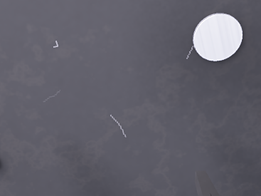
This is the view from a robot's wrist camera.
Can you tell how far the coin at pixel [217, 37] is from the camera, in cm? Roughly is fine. 16
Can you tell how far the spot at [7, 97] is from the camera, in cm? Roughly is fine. 17
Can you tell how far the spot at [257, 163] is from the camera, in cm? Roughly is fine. 20
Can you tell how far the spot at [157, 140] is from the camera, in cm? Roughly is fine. 18
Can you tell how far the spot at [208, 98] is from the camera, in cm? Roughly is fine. 17
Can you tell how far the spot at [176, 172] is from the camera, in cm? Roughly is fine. 19
